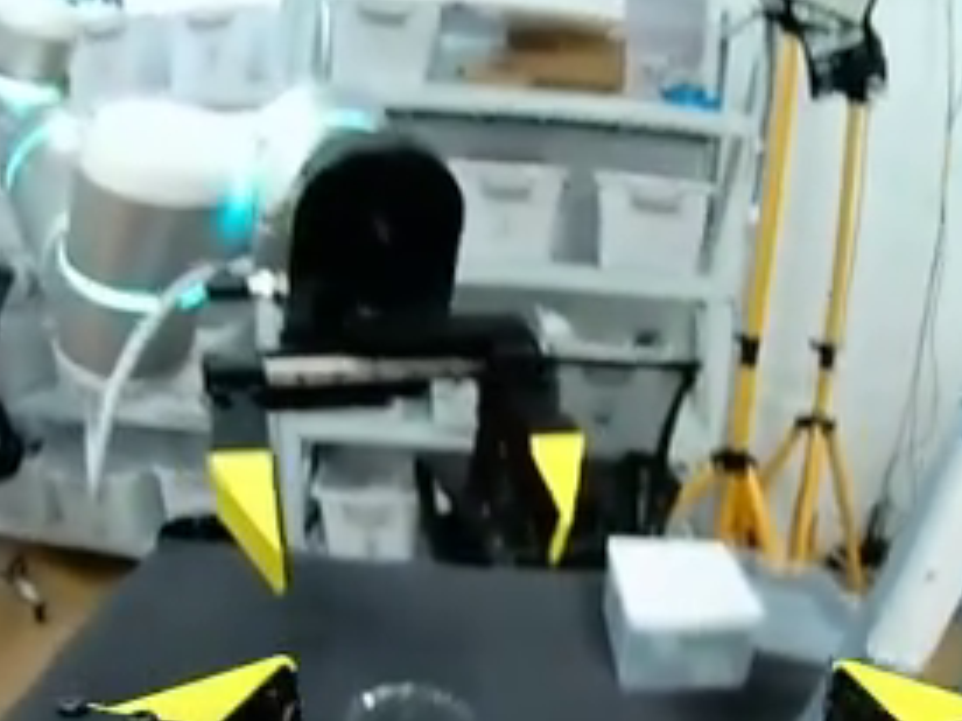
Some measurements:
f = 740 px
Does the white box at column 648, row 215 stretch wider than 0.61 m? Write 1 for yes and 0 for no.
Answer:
0
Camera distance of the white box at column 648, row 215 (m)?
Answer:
1.73
